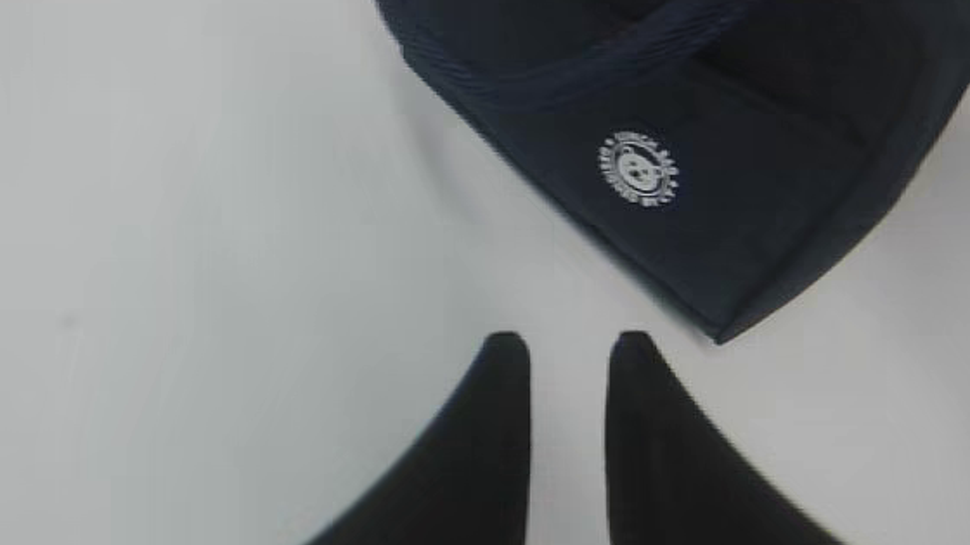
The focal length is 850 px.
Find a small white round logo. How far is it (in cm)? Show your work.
Position in the image: (636, 166)
Opposite edges: (609, 138), (671, 201)
Span in the image = sqrt((671 - 609)**2 + (201 - 138)**2) = 88 px
Real span ~ 3.2 cm
Distance = focal length * real span / span in the image = 850 * 3.2 / 88 = 30.9 cm
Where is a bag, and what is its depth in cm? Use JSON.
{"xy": [714, 6], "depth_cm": 24.5}
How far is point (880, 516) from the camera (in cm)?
34.7
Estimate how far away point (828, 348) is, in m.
0.378
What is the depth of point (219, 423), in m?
0.321
